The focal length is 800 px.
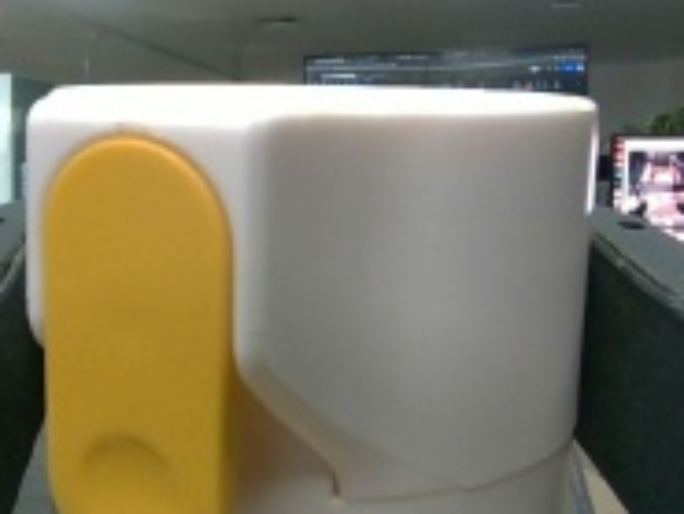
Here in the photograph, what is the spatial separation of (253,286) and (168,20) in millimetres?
5330

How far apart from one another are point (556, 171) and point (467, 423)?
2.3 centimetres

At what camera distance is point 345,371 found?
0.213 feet

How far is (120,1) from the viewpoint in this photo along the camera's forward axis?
4.787 metres

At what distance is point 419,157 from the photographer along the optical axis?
6.5cm

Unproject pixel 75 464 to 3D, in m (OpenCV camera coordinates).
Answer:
(-0.021, 0.017, 0.063)

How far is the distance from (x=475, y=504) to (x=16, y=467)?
0.147ft

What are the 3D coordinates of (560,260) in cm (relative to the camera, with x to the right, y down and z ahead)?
(1.9, 0.0, 7.5)

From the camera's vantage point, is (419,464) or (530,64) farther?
(530,64)

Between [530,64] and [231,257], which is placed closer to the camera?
[231,257]

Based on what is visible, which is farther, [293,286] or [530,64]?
[530,64]

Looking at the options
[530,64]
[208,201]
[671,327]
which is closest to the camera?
[208,201]

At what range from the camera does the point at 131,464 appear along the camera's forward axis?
6.2 centimetres

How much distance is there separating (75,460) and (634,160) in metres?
1.882

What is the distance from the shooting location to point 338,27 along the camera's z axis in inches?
207.86

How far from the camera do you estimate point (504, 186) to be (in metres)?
0.069

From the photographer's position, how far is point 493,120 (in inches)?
2.67

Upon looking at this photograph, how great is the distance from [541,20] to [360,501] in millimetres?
5500

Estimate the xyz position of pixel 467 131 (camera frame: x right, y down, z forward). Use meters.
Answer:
(0.010, -0.010, 0.066)

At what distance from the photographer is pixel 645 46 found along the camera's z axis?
5.545 metres

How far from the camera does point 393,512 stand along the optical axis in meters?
0.070

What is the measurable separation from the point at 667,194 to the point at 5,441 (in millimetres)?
1861

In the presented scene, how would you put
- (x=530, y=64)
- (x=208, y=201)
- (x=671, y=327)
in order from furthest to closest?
(x=530, y=64), (x=671, y=327), (x=208, y=201)
